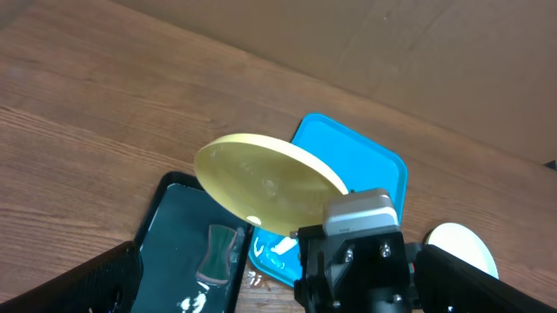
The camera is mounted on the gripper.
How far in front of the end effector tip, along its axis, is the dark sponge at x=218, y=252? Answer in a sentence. In the pointing direction, the distance still to close between the jaws and the dark sponge at x=218, y=252 is 310mm.
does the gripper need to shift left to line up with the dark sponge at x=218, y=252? yes
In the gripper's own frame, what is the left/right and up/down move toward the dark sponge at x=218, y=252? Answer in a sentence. The in-plane displacement from the gripper axis to the dark sponge at x=218, y=252 amounts to 112mm left and 305mm down.
